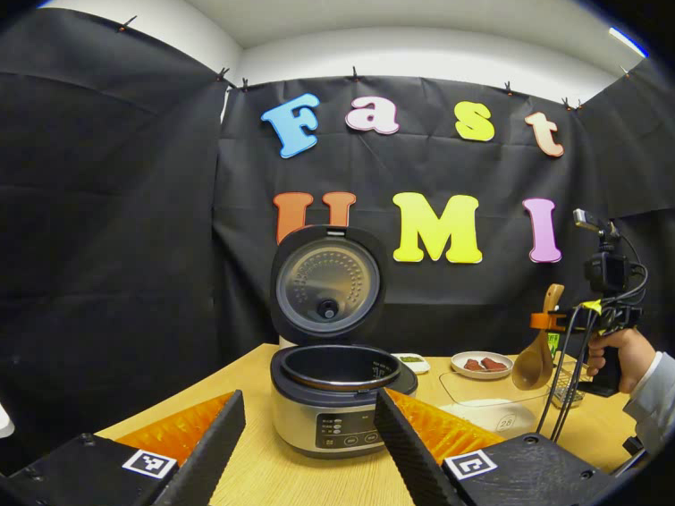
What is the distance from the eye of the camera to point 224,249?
1020mm

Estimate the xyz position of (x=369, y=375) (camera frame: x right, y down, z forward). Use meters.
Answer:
(0.061, 0.245, 0.464)

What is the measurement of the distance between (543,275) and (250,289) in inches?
43.44

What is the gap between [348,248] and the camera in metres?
0.492

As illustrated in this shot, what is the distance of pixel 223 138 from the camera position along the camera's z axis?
3.414 feet

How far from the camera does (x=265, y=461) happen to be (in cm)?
28.4

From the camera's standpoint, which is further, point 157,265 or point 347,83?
point 347,83

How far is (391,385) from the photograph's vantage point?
13.07 inches

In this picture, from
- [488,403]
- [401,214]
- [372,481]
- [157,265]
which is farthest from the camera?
[401,214]

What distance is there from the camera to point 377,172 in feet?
3.285

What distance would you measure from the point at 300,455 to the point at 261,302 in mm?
729

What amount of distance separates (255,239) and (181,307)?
388mm

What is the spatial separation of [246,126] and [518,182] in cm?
111.8

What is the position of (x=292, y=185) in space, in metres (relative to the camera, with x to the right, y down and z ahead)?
(-0.163, -0.288, 1.030)

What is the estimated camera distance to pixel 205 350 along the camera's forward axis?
3.078ft

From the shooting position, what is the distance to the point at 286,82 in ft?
3.529

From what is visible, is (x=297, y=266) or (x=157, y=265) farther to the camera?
(x=157, y=265)

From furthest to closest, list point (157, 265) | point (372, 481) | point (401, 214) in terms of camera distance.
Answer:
point (401, 214) → point (157, 265) → point (372, 481)

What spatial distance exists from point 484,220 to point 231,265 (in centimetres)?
95.0

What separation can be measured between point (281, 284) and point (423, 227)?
25.36 inches

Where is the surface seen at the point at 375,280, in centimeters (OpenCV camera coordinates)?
(6.9, 5.6, 51.4)

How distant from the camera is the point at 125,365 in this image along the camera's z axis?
25.21 inches

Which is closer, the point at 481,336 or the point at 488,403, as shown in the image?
the point at 488,403
